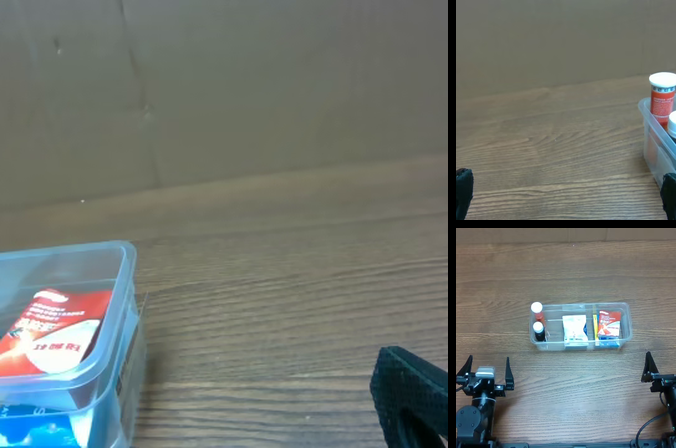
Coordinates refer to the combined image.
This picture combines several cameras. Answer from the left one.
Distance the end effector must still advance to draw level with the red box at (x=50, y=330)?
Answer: Around 15.5 centimeters forward.
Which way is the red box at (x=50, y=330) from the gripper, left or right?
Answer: Looks like left.
